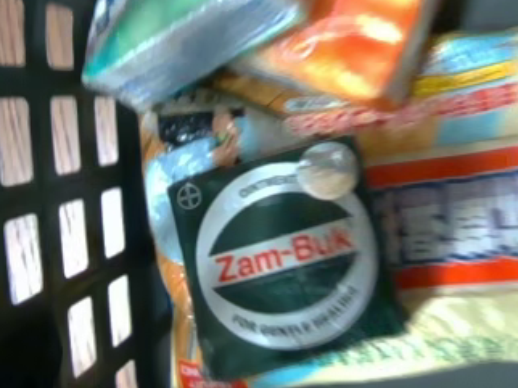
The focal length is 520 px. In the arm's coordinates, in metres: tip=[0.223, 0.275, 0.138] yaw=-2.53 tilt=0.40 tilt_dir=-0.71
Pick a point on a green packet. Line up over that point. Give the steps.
Green packet: pixel (290, 282)
Spot straight below the gripper: (321, 247)
Offset right in the image: about -0.010 m
Offset up in the image: about -0.010 m
Image right, in the arm's axes = (cos(yaw), sin(yaw)) = (cos(-2.53), sin(-2.53)) = (-0.819, -0.574)
Image up, in the arm's axes = (-sin(yaw), cos(yaw)) = (0.574, -0.819)
Move = offset right * image right + offset up * image up = -0.010 * (-0.819, -0.574) + (-0.010) * (0.574, -0.819) = (0.002, 0.014) m
Target = tip + move = (0.223, 0.275) + (0.002, 0.014) = (0.225, 0.289) m
Length of the move = sqrt(0.002^2 + 0.014^2) = 0.014 m
Lined up to begin with (within 0.02 m)? 0.014 < 0.02, so yes
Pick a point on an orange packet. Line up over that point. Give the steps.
Orange packet: pixel (348, 58)
Spot straight below the gripper: (321, 247)
Offset right in the image: about 0.007 m
Offset up in the image: about 0.056 m
Image right, in the arm's axes = (cos(yaw), sin(yaw)) = (cos(-2.53), sin(-2.53)) = (-0.819, -0.574)
Image up, in the arm's axes = (-sin(yaw), cos(yaw)) = (0.574, -0.819)
Move = offset right * image right + offset up * image up = 0.007 * (-0.819, -0.574) + 0.056 * (0.574, -0.819) = (0.026, -0.050) m
Target = tip + move = (0.223, 0.275) + (0.026, -0.050) = (0.249, 0.225) m
Length of the move = sqrt(0.026^2 + (-0.050)^2) = 0.056 m
Lined up to begin with (within 0.02 m)? 0.056 >= 0.02, so no
